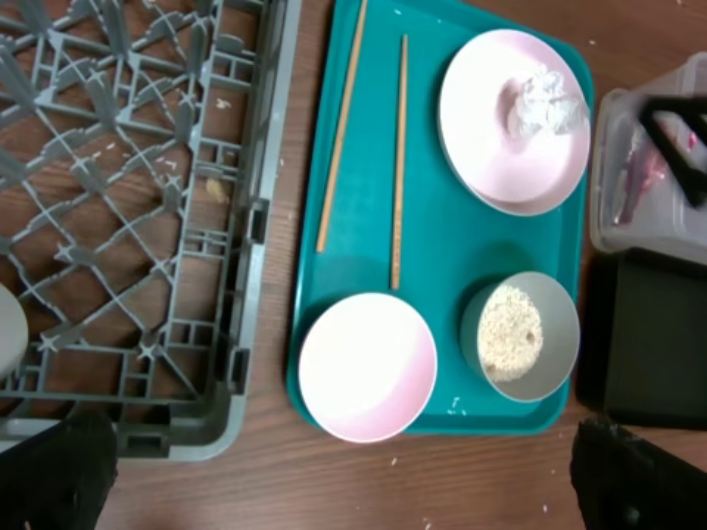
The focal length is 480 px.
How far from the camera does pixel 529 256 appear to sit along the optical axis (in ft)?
1.66

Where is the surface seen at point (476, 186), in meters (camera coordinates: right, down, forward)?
(0.120, -0.077, 0.470)

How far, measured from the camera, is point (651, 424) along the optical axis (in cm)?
54.3

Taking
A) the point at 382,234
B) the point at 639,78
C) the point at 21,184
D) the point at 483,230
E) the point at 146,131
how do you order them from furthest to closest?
the point at 639,78
the point at 483,230
the point at 382,234
the point at 146,131
the point at 21,184

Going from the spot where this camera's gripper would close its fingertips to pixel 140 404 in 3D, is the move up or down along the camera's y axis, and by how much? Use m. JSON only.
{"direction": "down", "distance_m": 0.069}

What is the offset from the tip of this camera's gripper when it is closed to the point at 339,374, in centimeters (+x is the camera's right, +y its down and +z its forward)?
(-1.0, 5.9, 31.2)

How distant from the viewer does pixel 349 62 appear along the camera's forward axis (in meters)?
0.43

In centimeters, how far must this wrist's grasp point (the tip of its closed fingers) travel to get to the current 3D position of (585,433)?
4.7

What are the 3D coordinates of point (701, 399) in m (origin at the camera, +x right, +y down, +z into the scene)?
(0.431, 0.167, 0.593)

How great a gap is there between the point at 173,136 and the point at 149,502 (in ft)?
0.93

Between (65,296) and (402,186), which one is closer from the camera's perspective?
(65,296)

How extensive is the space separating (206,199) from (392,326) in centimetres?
18.5

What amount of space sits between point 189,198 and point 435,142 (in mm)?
238

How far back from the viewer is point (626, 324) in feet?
1.81

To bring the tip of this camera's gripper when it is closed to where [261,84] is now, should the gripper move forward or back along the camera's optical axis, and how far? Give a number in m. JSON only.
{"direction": "forward", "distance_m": 0.247}

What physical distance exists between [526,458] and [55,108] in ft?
1.74

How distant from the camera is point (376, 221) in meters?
0.44

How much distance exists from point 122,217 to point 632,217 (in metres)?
0.48

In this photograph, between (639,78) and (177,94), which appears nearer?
(177,94)

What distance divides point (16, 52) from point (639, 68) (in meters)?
0.64

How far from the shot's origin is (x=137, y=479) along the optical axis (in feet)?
1.19

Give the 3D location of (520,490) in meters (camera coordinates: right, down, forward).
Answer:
(0.173, 0.234, 0.495)

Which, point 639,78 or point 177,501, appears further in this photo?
point 639,78

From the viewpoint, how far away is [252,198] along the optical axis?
1.020 ft

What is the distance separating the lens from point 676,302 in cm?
58.2

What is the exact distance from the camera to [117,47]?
13.40 inches

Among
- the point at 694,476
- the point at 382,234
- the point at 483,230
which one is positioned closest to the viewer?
the point at 694,476
